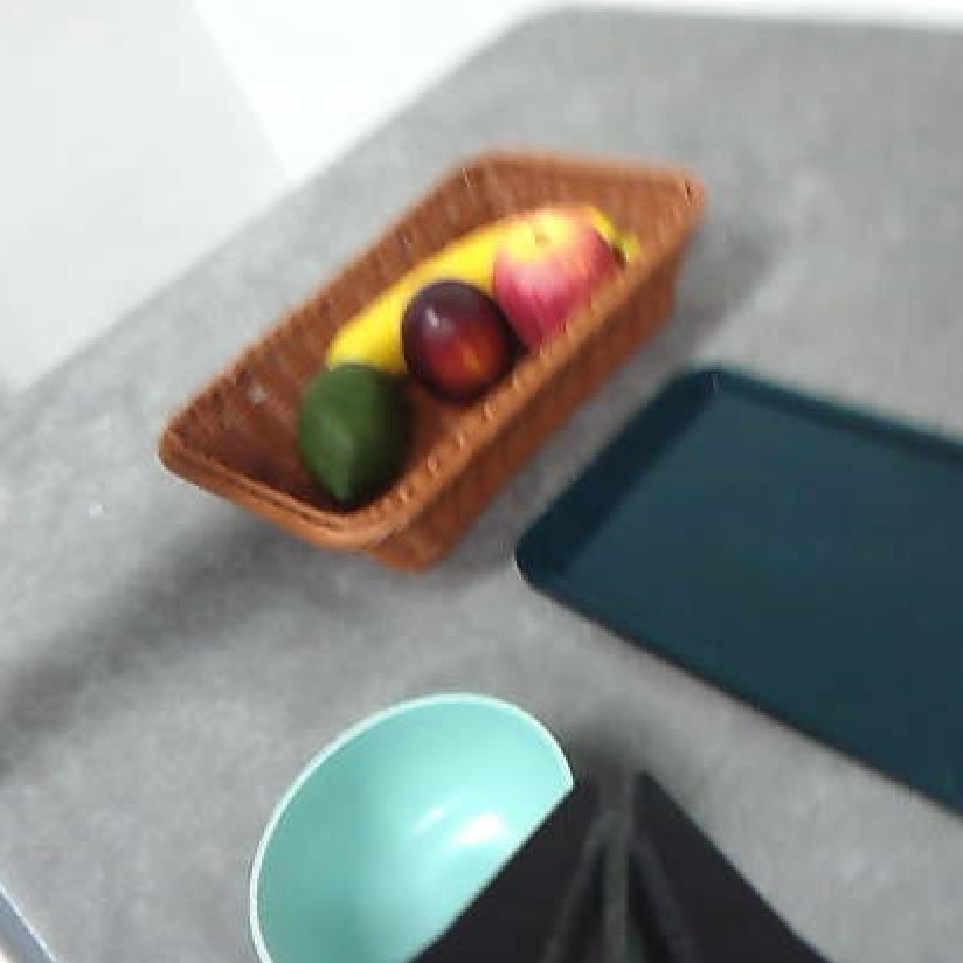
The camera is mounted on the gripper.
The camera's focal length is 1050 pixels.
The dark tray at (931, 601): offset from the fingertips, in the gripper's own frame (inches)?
The gripper should go 5.2 inches to the right, 4.0 inches down and 11.5 inches forward.

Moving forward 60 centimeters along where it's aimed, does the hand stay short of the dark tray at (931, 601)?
nope

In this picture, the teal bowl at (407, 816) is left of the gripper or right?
Confirmed: left.

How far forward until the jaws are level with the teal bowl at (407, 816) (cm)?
About 24.6 centimeters.

